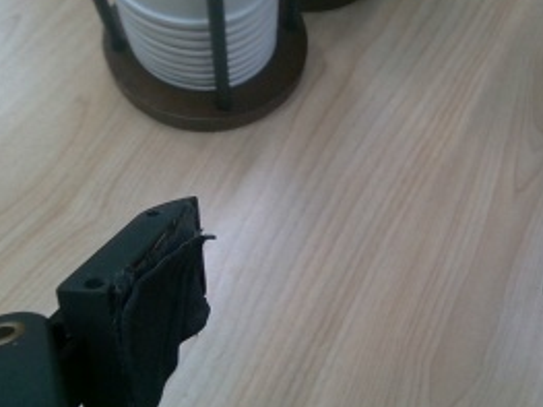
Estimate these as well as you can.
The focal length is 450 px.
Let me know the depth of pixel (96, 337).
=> Maybe 0.071 m.
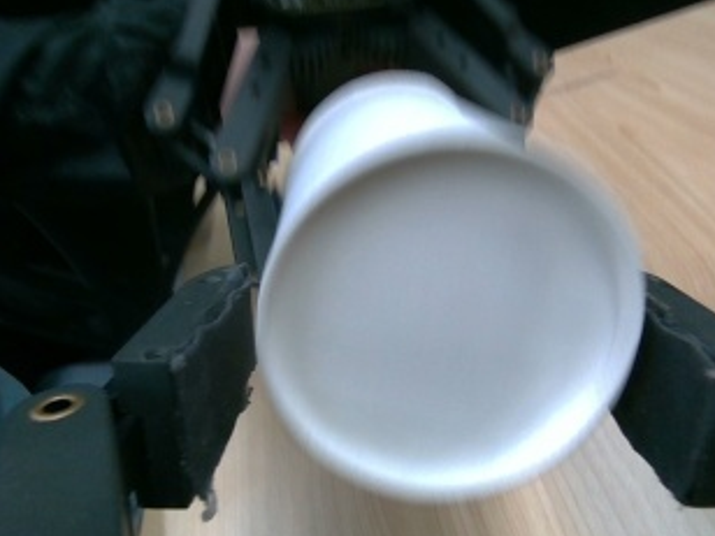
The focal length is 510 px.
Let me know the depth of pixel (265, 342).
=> Maybe 0.086 m.
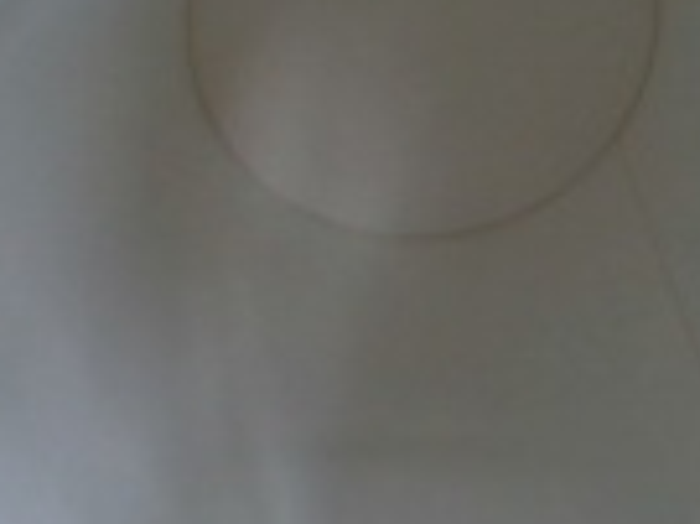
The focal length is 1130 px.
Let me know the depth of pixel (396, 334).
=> Maybe 0.120 m.
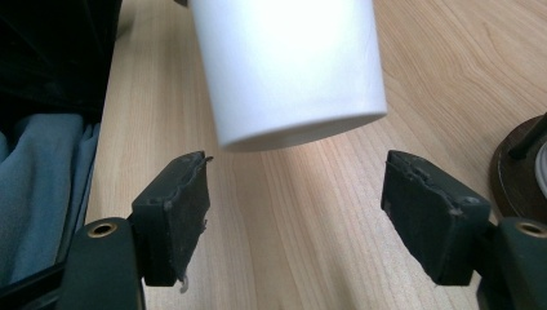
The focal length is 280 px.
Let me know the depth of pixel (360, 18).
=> Maybe 0.086 m.
